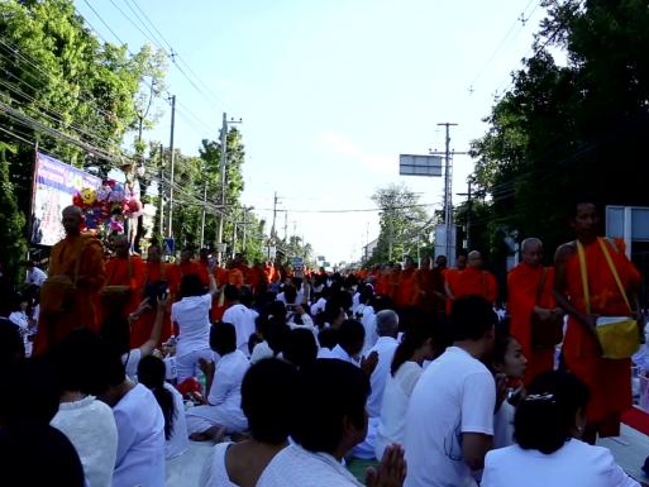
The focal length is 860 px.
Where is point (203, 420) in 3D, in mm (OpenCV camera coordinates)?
(-1069, 1560, 7626)

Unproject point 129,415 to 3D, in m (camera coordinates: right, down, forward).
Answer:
(-0.89, 0.79, 3.97)

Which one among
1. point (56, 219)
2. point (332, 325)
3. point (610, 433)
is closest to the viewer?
point (610, 433)

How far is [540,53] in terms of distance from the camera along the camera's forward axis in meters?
26.0

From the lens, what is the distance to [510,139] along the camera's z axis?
134 ft

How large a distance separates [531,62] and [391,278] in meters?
9.36

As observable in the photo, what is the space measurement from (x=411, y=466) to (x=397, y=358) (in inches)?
78.1

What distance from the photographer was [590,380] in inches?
230

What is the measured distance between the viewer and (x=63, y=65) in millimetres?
32434

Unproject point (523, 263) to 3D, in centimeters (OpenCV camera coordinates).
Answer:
(172, 18, 746)

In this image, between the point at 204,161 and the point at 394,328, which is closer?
the point at 394,328

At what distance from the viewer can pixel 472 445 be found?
146 inches

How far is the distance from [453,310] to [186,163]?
2266 inches

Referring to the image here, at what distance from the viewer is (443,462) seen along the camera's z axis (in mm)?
3883

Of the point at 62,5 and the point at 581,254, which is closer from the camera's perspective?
the point at 581,254

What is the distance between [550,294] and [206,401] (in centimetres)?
329

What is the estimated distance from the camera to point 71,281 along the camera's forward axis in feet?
25.9

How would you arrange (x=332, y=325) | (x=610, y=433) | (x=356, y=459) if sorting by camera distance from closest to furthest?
(x=610, y=433), (x=356, y=459), (x=332, y=325)

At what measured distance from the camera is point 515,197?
1165 inches

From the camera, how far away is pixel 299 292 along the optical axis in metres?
21.2

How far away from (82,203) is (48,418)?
637 inches

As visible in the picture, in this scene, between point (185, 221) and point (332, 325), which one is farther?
point (185, 221)

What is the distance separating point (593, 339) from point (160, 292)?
144 inches
